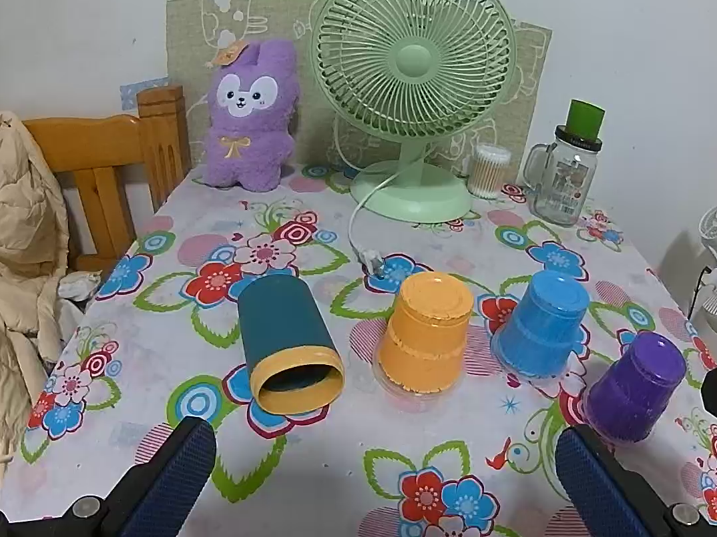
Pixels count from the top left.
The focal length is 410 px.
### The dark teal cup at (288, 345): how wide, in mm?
64

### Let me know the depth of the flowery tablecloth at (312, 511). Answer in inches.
9.4

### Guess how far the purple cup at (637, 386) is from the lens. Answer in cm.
26.2

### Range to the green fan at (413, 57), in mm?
356

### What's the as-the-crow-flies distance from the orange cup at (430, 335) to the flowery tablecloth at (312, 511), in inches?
5.7

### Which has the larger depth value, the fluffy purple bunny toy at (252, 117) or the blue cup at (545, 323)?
fluffy purple bunny toy

